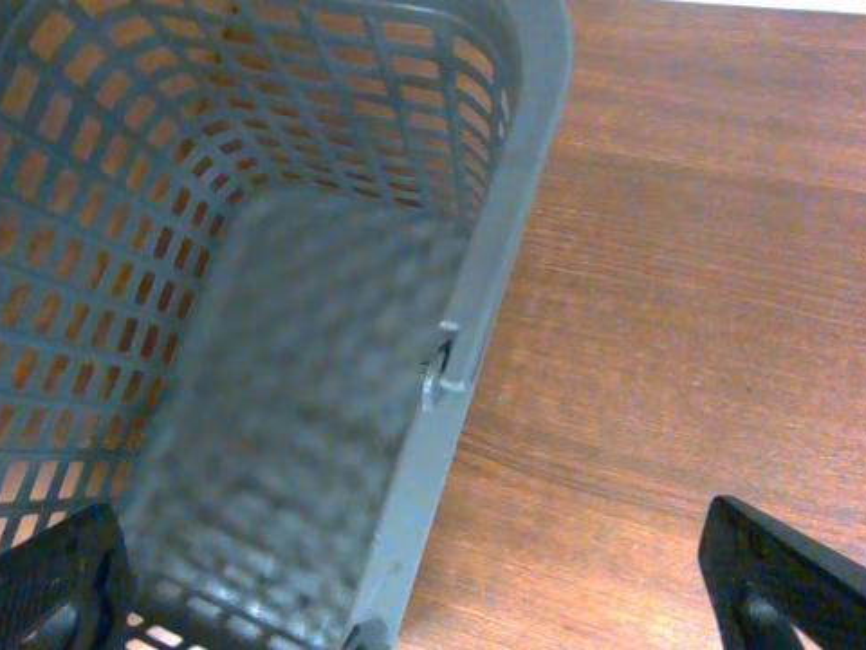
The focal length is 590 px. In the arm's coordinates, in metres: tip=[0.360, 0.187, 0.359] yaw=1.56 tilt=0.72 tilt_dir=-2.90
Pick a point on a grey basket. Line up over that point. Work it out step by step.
Grey basket: pixel (100, 138)
Where the gripper would land: (516, 480)
Error right in the image ≈ -0.241 m
Error up in the image ≈ 0.208 m
Image right, in the arm's axes = (cos(yaw), sin(yaw)) = (cos(1.56), sin(1.56)) = (0.011, 1.000)
Image up, in the arm's axes = (-sin(yaw), cos(yaw)) = (-1.000, 0.011)
Move = error right · image right + error up · image up = -0.241 · (0.011, 1.000) + 0.208 · (-1.000, 0.011) = (-0.211, -0.239) m
Goal = tip + move = (0.360, 0.187) + (-0.211, -0.239) = (0.149, -0.052) m
Length of the move = √((-0.211)² + (-0.239)²) = 0.319 m
Lined up before the move (within 0.02 m)? 0.319 ≥ 0.02, so no
